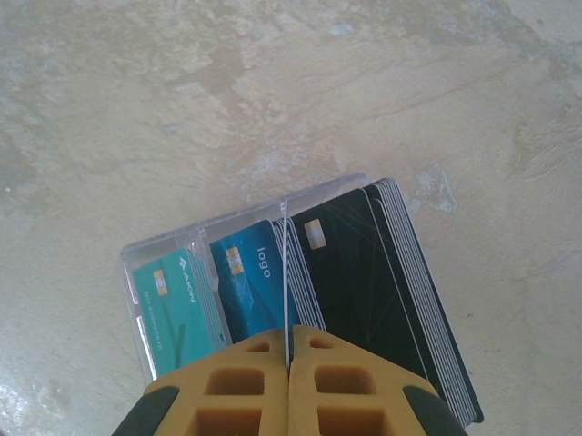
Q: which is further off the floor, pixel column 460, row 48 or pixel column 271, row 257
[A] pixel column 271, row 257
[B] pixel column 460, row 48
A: A
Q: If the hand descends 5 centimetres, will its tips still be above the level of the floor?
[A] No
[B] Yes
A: B
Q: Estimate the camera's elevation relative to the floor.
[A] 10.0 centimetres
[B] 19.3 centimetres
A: B
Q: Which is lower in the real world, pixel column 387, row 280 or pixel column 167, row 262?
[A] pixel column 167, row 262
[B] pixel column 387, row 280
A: A
